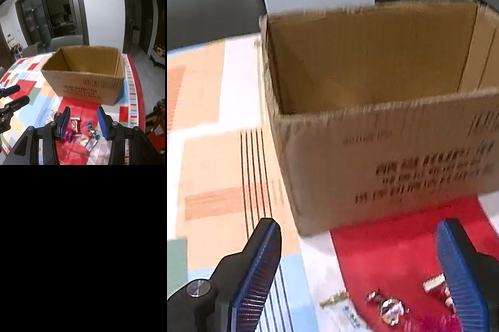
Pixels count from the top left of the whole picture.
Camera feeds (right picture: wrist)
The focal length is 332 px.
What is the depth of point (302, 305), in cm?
25.3
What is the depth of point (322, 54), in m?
0.325
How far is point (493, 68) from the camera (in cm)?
33.5
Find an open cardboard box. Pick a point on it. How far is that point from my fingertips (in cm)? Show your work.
Where the fingertips would meet: at (358, 226), depth: about 13.1 cm
Open cardboard box: at (417, 151), depth: about 24.0 cm
Ahead = object depth - fingertip depth = 24.0 - 13.1 = 10.9 cm
Right of the fingertips: about 4.3 cm
Down from the fingertips: about -2.6 cm
Straight-line distance = sqrt(ahead^2 + right^2 + down^2) = sqrt(10.9^2 + 4.3^2 + (-2.6)^2) = 12.0 cm
